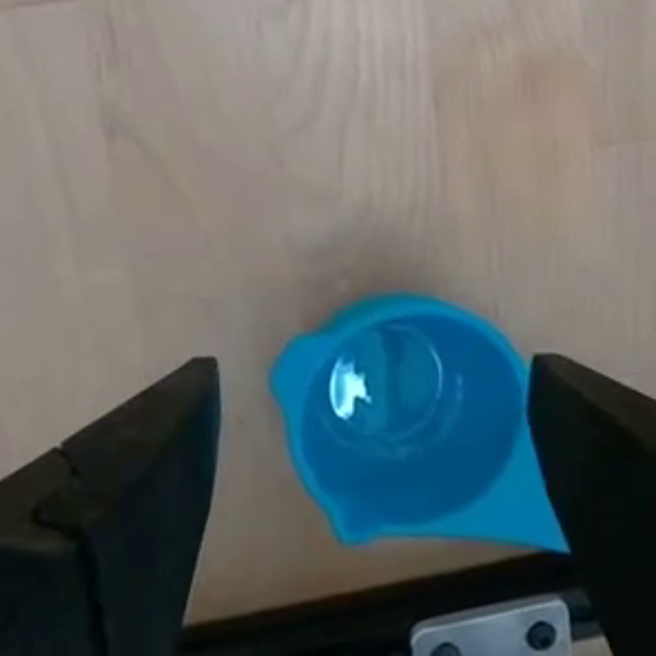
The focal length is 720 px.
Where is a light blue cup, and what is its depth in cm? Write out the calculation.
Location: (400, 386)
Edges: (382, 297), (434, 536)
Apparent size = √((434 - 382)² + (536 - 297)²) = 245 px
Real size ≈ 6.8 cm
Depth = focal length × real size / apparent size = 720 × 6.8 / 245 = 20.0 cm
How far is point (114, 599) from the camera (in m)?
0.064
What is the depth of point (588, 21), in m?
0.208
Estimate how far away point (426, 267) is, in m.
0.216
